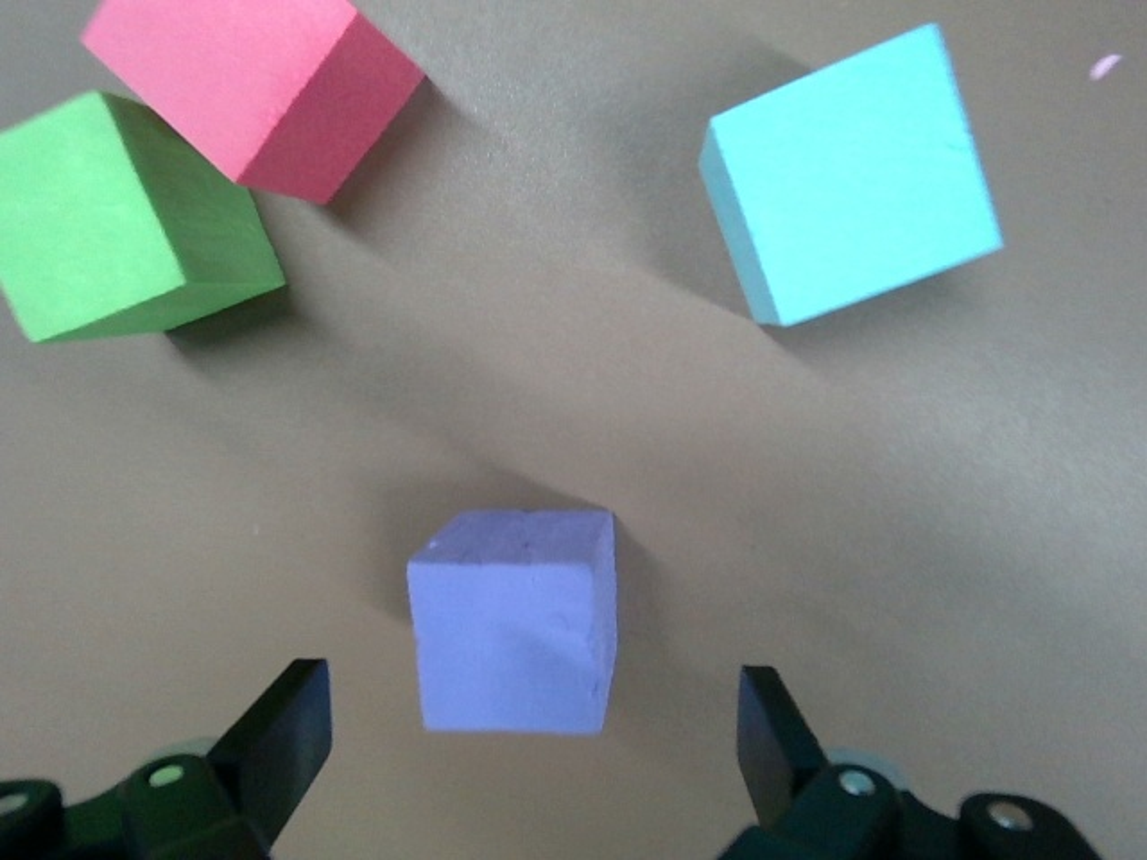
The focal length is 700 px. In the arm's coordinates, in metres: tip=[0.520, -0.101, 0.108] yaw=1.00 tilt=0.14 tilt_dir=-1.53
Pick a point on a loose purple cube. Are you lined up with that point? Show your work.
Loose purple cube: at (513, 619)
Where the gripper would land: (565, 608)
Error right in the image: about -0.016 m
Error up in the image: about -0.004 m
Image right, in the arm's axes = (cos(yaw), sin(yaw)) = (cos(1.00), sin(1.00)) = (0.540, 0.841)
Image up, in the arm's axes = (-sin(yaw), cos(yaw)) = (-0.841, 0.540)
Move = error right * image right + error up * image up = -0.016 * (0.540, 0.841) + (-0.004) * (-0.841, 0.540) = (-0.005, -0.016) m
New position = tip + move = (0.520, -0.101) + (-0.005, -0.016) = (0.515, -0.117) m
Length of the move = sqrt((-0.005)^2 + (-0.016)^2) = 0.017 m
Lined up (within 0.02 m)? 0.017 < 0.02, so yes
